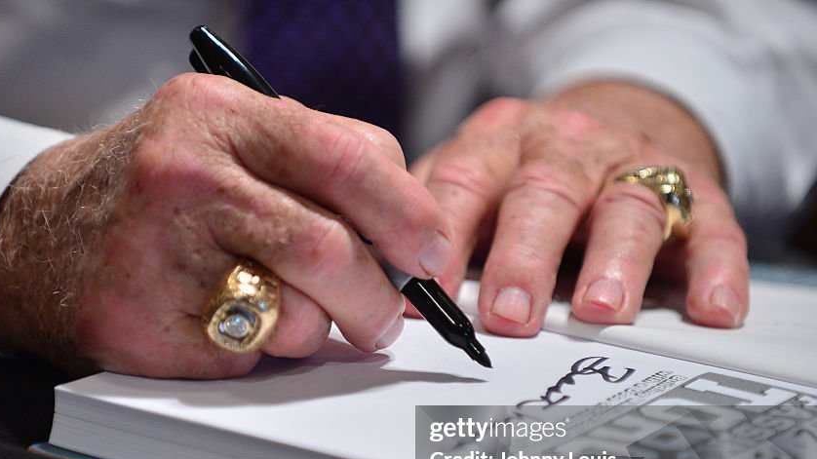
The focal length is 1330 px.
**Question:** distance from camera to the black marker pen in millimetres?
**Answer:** 405

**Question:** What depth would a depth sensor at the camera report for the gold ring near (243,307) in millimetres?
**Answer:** 382

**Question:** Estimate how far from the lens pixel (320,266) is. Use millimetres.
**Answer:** 383

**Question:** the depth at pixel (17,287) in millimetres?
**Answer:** 433

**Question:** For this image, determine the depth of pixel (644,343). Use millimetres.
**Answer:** 432

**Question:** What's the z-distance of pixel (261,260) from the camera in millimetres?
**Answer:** 386

